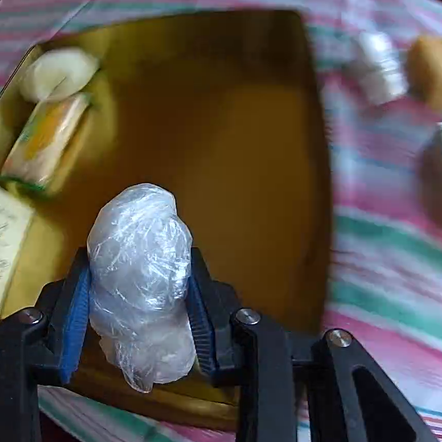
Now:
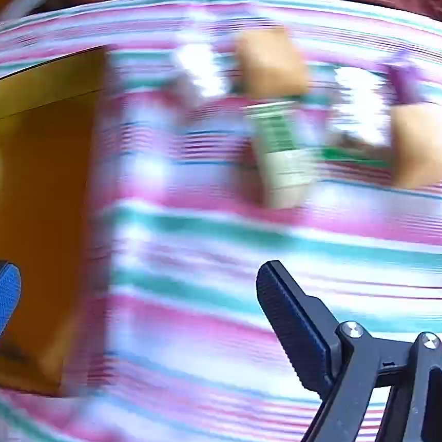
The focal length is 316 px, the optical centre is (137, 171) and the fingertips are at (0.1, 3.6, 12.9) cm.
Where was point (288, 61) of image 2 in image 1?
out of view
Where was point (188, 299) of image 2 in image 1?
[379, 312]
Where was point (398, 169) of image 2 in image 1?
out of view
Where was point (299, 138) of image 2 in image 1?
out of view
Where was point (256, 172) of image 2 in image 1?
out of view
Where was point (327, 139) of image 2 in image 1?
out of view
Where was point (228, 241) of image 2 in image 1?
[414, 257]
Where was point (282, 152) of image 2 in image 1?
out of view
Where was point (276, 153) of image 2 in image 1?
out of view
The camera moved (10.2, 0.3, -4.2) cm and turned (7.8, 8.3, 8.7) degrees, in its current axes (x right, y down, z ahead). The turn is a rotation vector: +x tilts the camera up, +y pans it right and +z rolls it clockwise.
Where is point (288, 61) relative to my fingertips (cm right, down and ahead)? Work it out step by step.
In image 1: out of view, so can't triangulate
Depth by eye ≈ 23.5 cm
Right of the camera ≈ 12.8 cm
Down from the camera ≈ -9.4 cm
From the fingertips = (right, down, depth) - fingertips = (12.8, -9.4, 23.5) - (0.1, 3.6, 12.9) = (12.7, -13.0, 10.6) cm
Between the fingers? no
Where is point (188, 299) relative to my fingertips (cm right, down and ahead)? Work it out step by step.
In image 1: (379, 312)
Lens distortion: too large to triangulate
Depth by eye ≈ 18.3 cm
Right of the camera ≈ 3.1 cm
Down from the camera ≈ 7.9 cm
From the fingertips = (right, down, depth) - fingertips = (3.1, 7.9, 18.3) - (0.1, 3.6, 12.9) = (3.0, 4.3, 5.4) cm
Between the fingers? no
